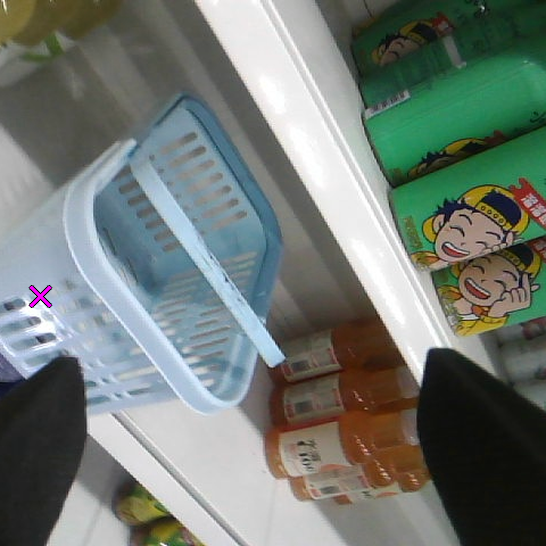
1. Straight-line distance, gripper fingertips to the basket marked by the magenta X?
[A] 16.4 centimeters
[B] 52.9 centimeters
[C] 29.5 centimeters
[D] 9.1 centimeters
C
